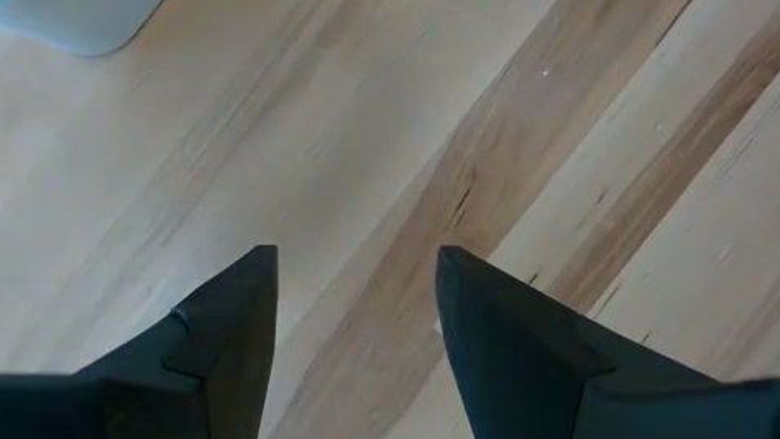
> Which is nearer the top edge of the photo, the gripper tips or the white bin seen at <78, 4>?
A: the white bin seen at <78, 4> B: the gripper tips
A: the white bin seen at <78, 4>
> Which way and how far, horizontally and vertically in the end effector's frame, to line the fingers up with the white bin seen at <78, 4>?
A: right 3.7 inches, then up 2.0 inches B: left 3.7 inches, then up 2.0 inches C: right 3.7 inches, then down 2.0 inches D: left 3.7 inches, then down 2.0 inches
B: left 3.7 inches, then up 2.0 inches
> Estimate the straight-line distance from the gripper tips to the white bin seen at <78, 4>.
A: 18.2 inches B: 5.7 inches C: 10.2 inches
B: 5.7 inches
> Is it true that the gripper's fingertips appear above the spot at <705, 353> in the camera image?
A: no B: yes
B: yes
